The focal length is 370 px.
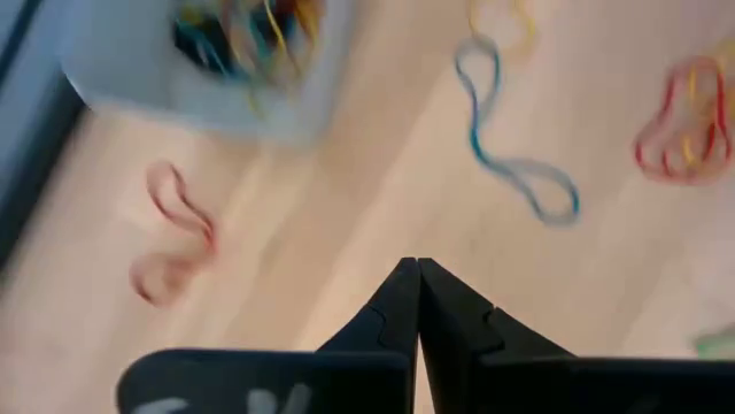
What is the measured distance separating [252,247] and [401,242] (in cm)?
11.1

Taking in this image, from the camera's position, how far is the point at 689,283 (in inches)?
9.26

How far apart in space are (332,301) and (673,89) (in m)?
0.27

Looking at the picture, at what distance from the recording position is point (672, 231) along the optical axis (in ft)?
0.78

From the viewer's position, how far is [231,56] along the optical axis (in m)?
0.27

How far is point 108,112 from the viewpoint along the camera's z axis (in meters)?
0.30

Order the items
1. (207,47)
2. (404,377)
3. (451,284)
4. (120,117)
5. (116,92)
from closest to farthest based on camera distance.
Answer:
(404,377) → (451,284) → (116,92) → (207,47) → (120,117)

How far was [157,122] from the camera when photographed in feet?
0.95

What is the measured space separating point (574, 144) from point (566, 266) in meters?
0.08

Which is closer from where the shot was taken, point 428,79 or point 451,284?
point 451,284

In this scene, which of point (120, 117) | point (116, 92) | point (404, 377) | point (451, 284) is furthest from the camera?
point (120, 117)

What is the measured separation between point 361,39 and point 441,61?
0.199 ft

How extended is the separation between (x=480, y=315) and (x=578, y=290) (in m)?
0.21

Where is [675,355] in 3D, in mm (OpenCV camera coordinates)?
(195, 92, 235)

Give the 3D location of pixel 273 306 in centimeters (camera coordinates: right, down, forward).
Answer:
(-7.1, 7.0, 27.2)

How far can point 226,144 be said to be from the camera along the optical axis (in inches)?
11.11

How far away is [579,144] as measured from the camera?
247 mm

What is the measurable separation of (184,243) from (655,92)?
1.142 feet

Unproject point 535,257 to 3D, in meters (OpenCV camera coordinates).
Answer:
(0.111, 0.031, 0.249)

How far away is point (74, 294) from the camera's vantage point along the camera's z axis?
0.972 feet

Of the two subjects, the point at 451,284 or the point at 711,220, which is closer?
the point at 451,284

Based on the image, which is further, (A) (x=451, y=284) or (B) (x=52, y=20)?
(B) (x=52, y=20)

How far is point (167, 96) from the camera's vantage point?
0.28m
